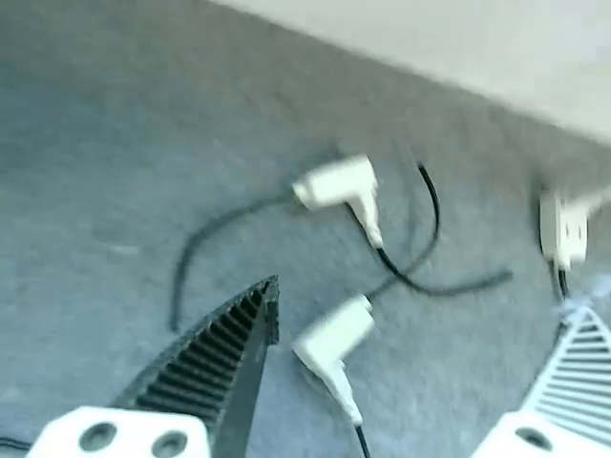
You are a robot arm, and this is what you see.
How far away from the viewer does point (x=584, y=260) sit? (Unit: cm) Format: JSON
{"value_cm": 35.9}
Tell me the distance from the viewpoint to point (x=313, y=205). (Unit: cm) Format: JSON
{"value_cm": 29.5}
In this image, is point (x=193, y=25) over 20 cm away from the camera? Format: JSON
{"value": true}
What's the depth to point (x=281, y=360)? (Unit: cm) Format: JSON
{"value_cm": 27.6}
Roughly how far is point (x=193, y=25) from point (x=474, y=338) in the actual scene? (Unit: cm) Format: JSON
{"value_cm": 30.6}
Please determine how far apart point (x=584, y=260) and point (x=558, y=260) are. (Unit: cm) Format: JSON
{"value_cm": 2.7}
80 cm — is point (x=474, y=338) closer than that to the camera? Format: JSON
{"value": true}
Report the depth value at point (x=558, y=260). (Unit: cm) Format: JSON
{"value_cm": 35.2}
